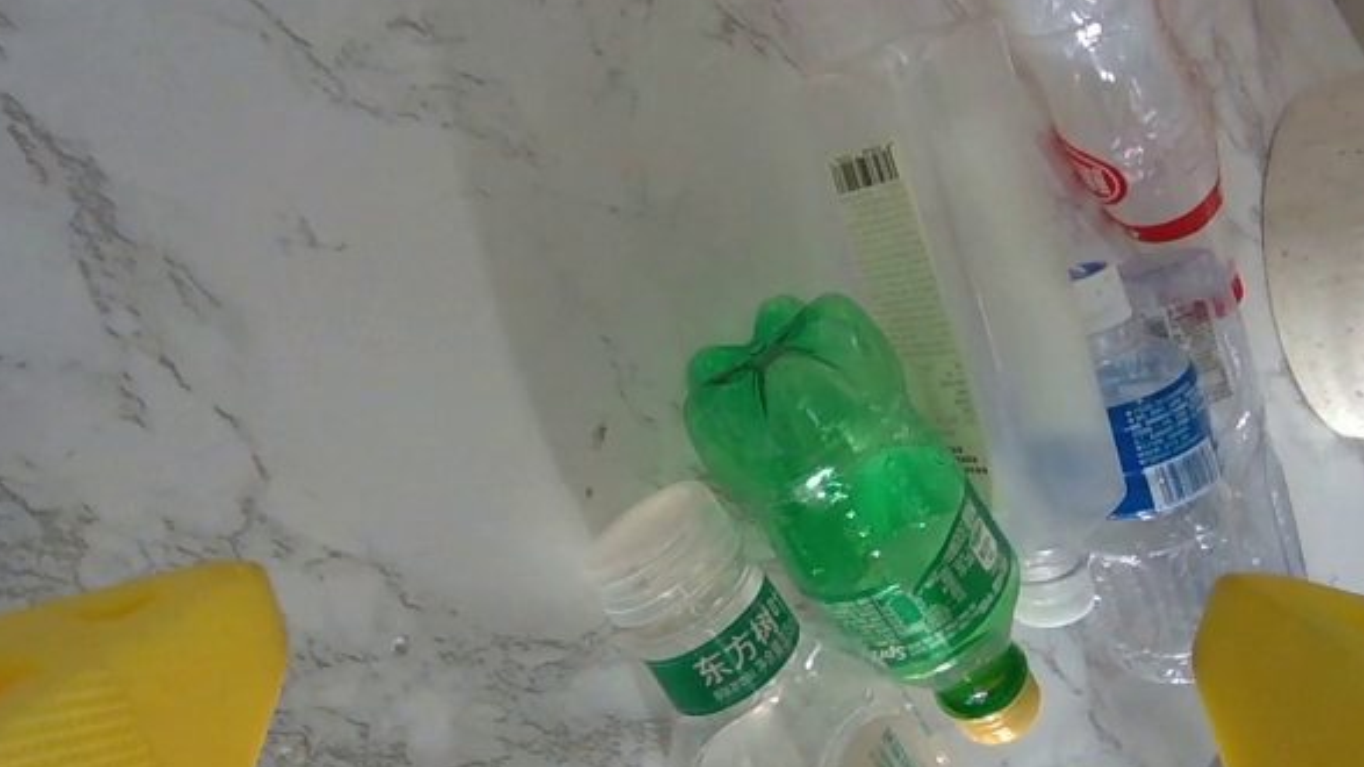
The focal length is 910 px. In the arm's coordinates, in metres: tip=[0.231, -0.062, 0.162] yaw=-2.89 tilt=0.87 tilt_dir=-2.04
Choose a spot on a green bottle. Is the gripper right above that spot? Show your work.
Green bottle: pixel (807, 428)
Where the gripper would land: (347, 500)
Gap right in the image ~ 0.102 m
Gap up in the image ~ 0.018 m
Image right, in the arm's axes = (cos(yaw), sin(yaw)) = (cos(-2.89), sin(-2.89)) = (-0.969, -0.249)
Image up, in the arm's axes = (-sin(yaw), cos(yaw)) = (0.249, -0.969)
Move = gap right * image right + gap up * image up = 0.102 * (-0.969, -0.249) + 0.018 * (0.249, -0.969) = (-0.094, -0.043) m
New position = tip + move = (0.231, -0.062) + (-0.094, -0.043) = (0.137, -0.105) m
Distance to move = sqrt((-0.094)**2 + (-0.043)**2) = 0.103 m
Lined up (within 0.02 m)? 0.103 >= 0.02, so no
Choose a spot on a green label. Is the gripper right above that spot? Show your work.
Green label: pixel (714, 677)
Where the gripper would land: (347, 500)
Gap right in the image ~ 0.080 m
Gap up in the image ~ -0.044 m
Image right, in the arm's axes = (cos(yaw), sin(yaw)) = (cos(-2.89), sin(-2.89)) = (-0.969, -0.249)
Image up, in the arm's axes = (-sin(yaw), cos(yaw)) = (0.249, -0.969)
Move = gap right * image right + gap up * image up = 0.080 * (-0.969, -0.249) + (-0.044) * (0.249, -0.969) = (-0.088, 0.023) m
New position = tip + move = (0.231, -0.062) + (-0.088, 0.023) = (0.143, -0.039) m
Distance to move = sqrt((-0.088)**2 + 0.023**2) = 0.091 m
Lined up (within 0.02 m)? 0.091 >= 0.02, so no
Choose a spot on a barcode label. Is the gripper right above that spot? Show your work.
Barcode label: pixel (867, 170)
Where the gripper would land: (347, 500)
Gap right in the image ~ 0.143 m
Gap up in the image ~ 0.098 m
Image right, in the arm's axes = (cos(yaw), sin(yaw)) = (cos(-2.89), sin(-2.89)) = (-0.969, -0.249)
Image up, in the arm's axes = (-sin(yaw), cos(yaw)) = (0.249, -0.969)
Move = gap right * image right + gap up * image up = 0.143 * (-0.969, -0.249) + 0.098 * (0.249, -0.969) = (-0.114, -0.131) m
New position = tip + move = (0.231, -0.062) + (-0.114, -0.131) = (0.117, -0.193) m
Distance to move = sqrt((-0.114)**2 + (-0.131)**2) = 0.174 m
Lined up (within 0.02 m)? 0.174 >= 0.02, so no
